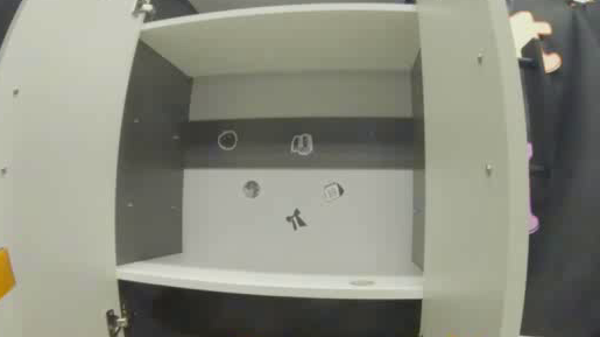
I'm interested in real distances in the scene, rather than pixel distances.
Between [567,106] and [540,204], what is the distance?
1.196 ft

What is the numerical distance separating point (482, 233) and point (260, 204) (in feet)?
1.89

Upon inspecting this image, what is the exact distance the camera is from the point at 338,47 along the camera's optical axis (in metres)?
0.65

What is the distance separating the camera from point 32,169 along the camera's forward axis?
0.36 metres

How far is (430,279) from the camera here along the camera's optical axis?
388 millimetres

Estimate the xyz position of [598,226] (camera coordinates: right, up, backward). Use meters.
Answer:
(0.876, -0.178, -0.832)

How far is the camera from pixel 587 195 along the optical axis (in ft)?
2.81

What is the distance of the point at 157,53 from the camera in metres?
0.66

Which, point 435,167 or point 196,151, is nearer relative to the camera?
point 435,167

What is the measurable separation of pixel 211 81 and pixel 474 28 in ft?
2.19

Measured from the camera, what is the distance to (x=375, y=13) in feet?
1.69

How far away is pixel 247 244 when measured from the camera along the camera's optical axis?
30.06 inches

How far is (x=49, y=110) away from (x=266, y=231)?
50.5 centimetres

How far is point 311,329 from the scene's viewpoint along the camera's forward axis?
2.249 ft

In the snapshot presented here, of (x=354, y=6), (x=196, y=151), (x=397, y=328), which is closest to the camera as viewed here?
(x=354, y=6)

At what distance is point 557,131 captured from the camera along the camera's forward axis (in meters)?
0.91

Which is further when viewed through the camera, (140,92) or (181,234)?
(181,234)

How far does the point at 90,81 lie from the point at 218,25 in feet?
0.75

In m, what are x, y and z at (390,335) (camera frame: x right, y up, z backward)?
(0.174, -0.372, -0.654)

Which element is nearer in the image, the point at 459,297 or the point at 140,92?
the point at 459,297

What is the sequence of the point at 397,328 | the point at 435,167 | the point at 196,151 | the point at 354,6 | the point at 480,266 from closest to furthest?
the point at 480,266 < the point at 435,167 < the point at 354,6 < the point at 397,328 < the point at 196,151

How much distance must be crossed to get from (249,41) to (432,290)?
0.54 metres

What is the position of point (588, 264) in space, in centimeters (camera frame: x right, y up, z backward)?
(84.7, -30.6, -82.4)
